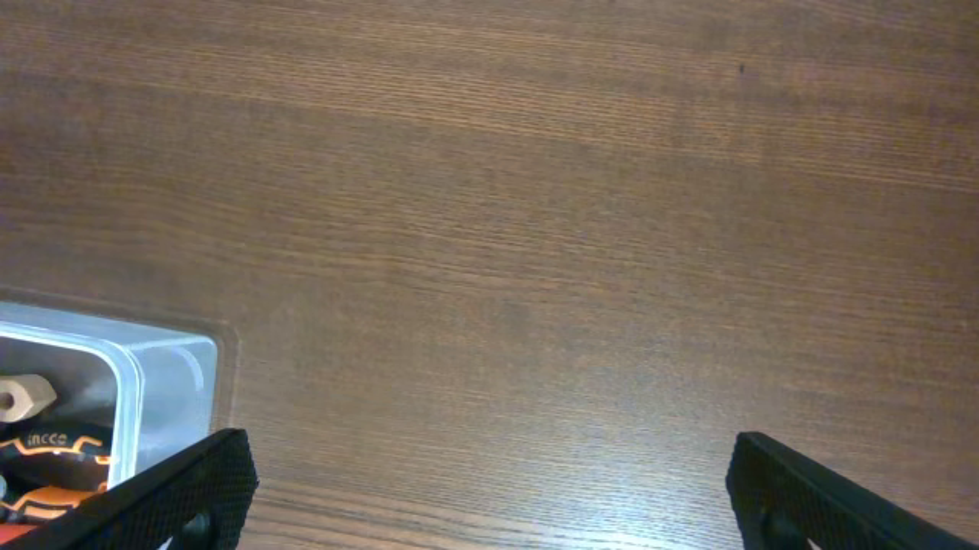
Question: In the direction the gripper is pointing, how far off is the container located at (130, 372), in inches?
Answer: ~4.1 in

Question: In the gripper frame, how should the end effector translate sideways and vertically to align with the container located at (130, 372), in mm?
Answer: left by 155 mm; down by 57 mm

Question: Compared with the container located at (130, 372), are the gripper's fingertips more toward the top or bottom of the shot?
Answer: bottom

